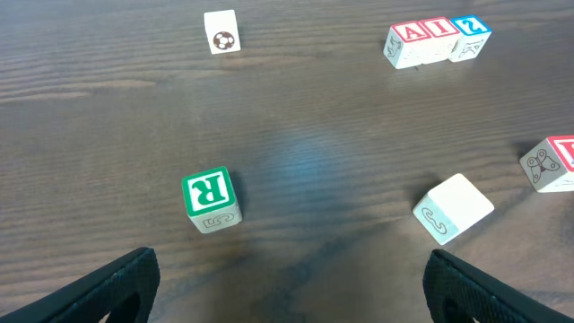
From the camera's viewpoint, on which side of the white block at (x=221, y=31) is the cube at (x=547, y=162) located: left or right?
right
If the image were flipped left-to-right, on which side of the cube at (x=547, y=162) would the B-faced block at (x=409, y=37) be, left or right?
right
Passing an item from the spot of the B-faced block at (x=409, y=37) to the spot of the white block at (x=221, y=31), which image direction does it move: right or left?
left
